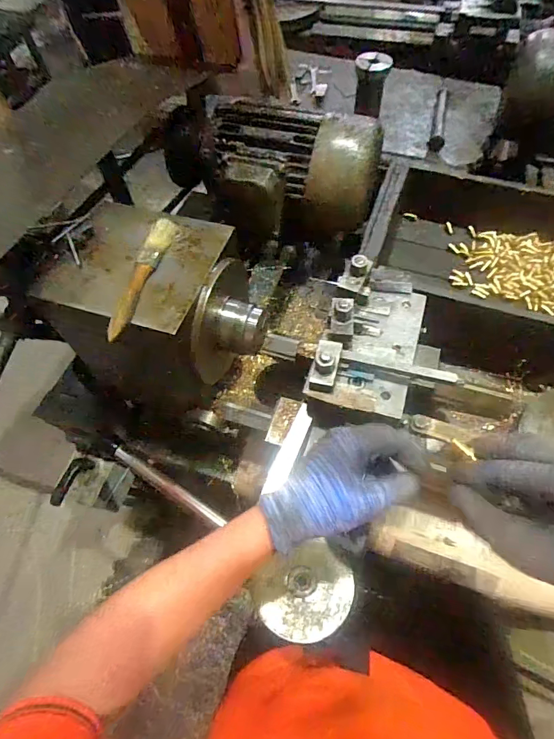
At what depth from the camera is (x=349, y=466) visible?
30.4cm

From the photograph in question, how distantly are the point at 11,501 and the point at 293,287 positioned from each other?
1.168 metres

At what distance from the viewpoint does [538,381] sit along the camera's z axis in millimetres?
663

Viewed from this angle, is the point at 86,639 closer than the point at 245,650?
Yes

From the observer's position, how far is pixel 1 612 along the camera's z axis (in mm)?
1254

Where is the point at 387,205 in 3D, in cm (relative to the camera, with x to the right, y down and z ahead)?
(19.2, -28.7, 71.8)

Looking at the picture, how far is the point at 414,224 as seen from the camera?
0.837m

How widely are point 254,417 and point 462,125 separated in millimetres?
751

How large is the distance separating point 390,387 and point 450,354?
29.5 centimetres

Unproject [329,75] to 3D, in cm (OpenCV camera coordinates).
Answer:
(12.2, -68.2, 95.5)

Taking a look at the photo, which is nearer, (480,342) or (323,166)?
(323,166)

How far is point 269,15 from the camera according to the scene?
657 millimetres

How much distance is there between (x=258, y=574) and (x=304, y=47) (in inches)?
47.70

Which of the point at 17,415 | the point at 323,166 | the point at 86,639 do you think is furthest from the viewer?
the point at 17,415

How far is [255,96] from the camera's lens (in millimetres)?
754

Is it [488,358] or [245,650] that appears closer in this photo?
[245,650]

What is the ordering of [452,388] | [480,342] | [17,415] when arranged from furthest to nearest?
1. [17,415]
2. [480,342]
3. [452,388]

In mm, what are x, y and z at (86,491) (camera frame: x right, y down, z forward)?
(-325, 208, 701)

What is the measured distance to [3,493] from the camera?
131.5 cm

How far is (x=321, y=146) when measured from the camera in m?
0.607

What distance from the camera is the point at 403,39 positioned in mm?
1034

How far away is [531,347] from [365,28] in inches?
37.41

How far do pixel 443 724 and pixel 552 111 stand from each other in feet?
3.007
